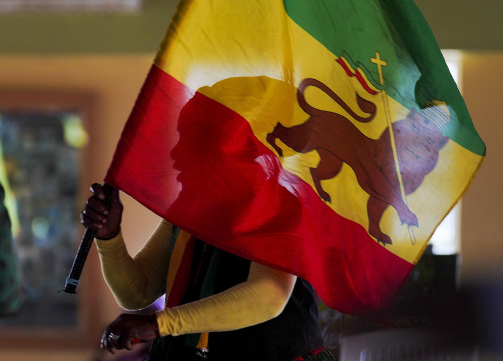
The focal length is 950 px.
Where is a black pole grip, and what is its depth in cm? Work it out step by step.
Position in the image: (83, 252)
Edge pixels: (67, 293), (109, 185)
Size in pixels = sqrt((109 - 67)^2 + (293 - 185)^2) = 116 px
True size: about 20.0 cm
Distance from the camera = focal length * true size / size in pixels = 950 * 20.0 / 116 = 163.8 cm
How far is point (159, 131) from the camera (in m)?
1.718
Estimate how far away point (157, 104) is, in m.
1.720
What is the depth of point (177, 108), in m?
1.738
